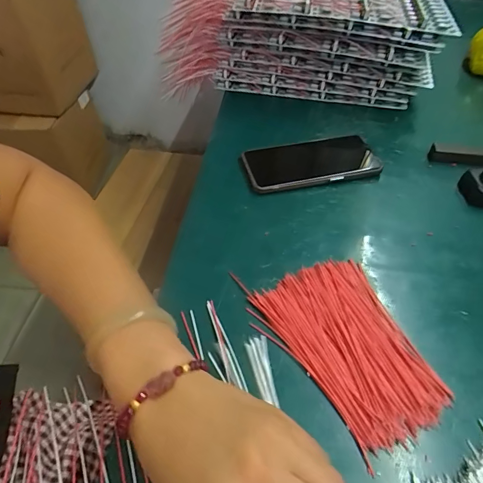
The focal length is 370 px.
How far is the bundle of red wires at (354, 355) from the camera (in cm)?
31.0
